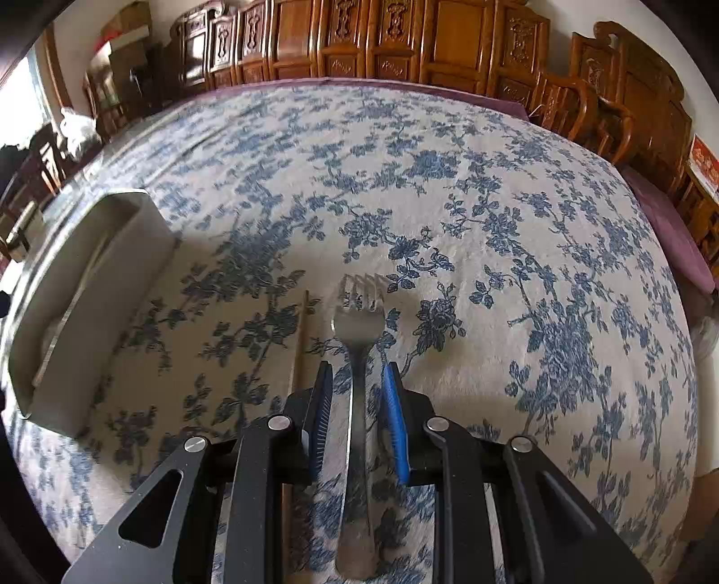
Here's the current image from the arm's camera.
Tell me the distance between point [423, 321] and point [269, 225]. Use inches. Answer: 5.4 in
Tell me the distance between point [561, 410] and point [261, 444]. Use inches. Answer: 6.2 in
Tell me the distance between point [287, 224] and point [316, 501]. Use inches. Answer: 7.3 in
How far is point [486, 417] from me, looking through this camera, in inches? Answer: 4.9 in
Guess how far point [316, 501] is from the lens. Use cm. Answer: 10.7 cm
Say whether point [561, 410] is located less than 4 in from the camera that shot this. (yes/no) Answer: no
